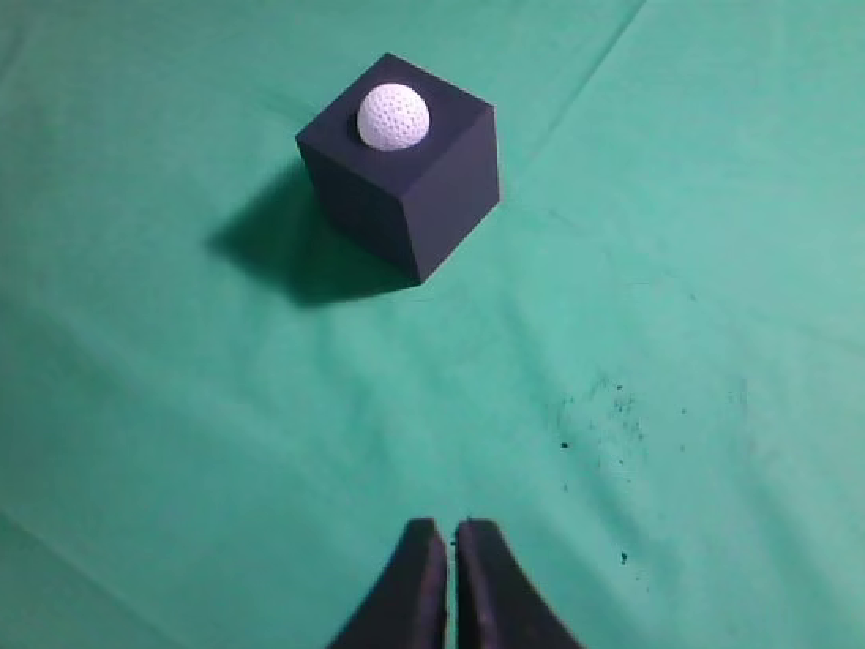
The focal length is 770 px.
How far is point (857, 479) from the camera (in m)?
0.391
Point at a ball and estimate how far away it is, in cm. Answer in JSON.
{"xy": [395, 116], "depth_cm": 41.3}
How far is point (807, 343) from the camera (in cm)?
42.9
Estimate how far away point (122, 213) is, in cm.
52.3
